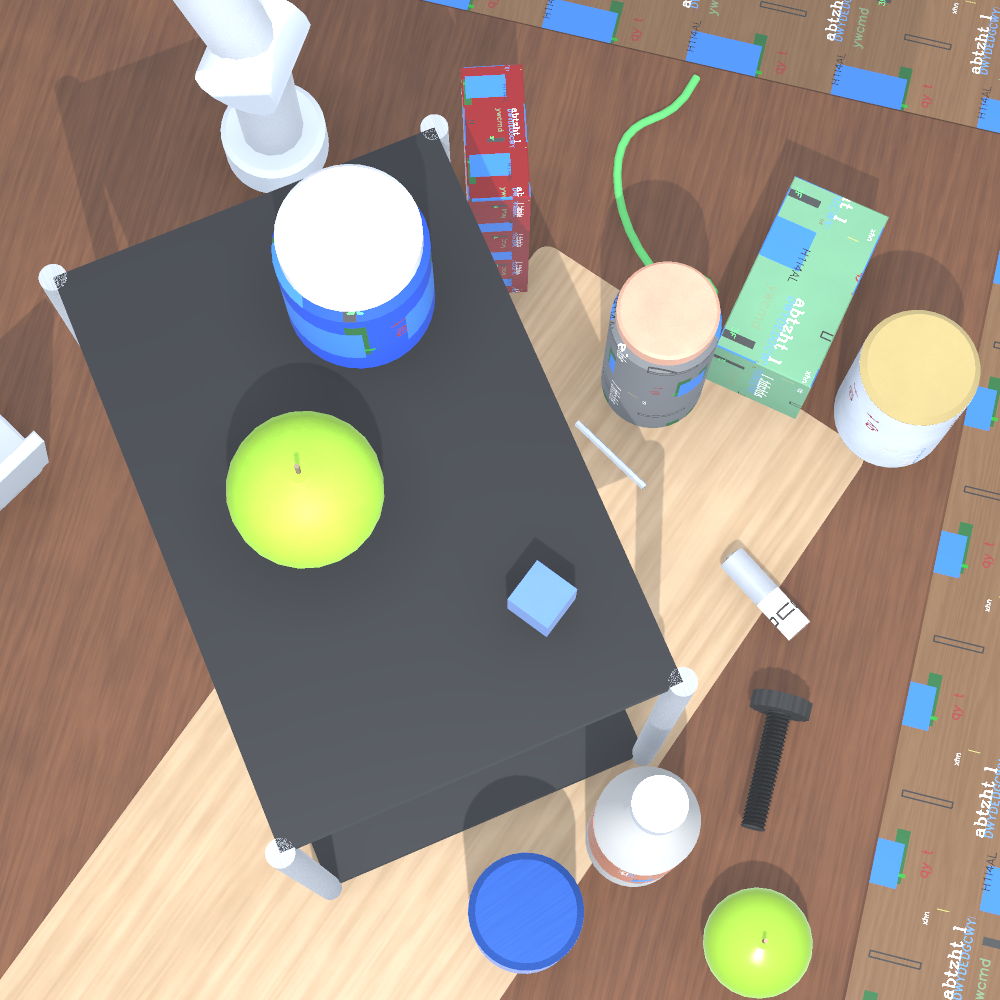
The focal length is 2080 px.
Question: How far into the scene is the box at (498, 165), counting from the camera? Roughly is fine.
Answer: 124 centimeters

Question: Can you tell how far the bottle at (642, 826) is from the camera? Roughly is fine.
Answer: 108 centimeters

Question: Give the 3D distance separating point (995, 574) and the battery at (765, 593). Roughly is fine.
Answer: 93 centimeters

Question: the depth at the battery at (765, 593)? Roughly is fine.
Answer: 133 centimeters

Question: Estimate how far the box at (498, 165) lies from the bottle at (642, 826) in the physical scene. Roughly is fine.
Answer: 41 centimeters

